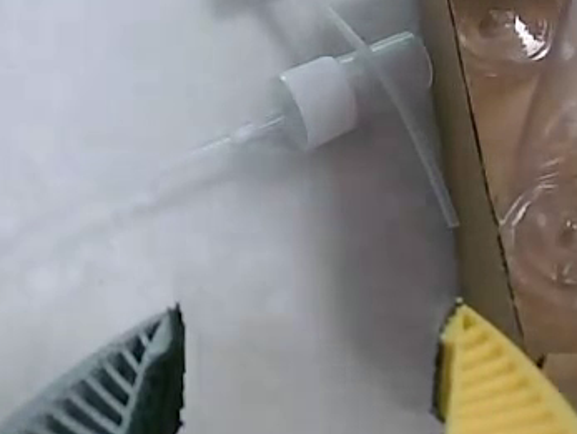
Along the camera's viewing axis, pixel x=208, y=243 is 17.3 cm out.
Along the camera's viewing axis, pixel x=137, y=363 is 10.7 cm out.
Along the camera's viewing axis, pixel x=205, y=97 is 18.8 cm out.
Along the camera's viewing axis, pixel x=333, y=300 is 16.8 cm out.
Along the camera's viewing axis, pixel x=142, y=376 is 10.3 cm out.
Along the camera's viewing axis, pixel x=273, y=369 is 16.2 cm out.
